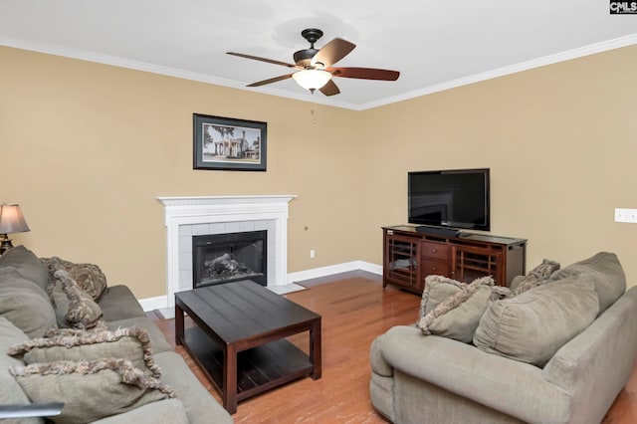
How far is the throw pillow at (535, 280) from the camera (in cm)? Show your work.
Opposite edges: (510, 295), (559, 263)
True size ≈ 37.4 cm
Apparent size = √((559 − 510)² + (295 − 263)²) = 59 px
Focal length ≈ 360 px
Depth = focal length × true size ÷ apparent size = 360 × 37.4 ÷ 59 = 228.2 cm
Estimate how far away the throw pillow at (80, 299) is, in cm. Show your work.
Opposite edges: (52, 273), (97, 325)
True size ≈ 38.7 cm
Apparent size = √((97 − 52)² + (325 − 273)²) = 69 px
Depth = focal length × true size ÷ apparent size = 360 × 38.7 ÷ 69 = 201.9 cm
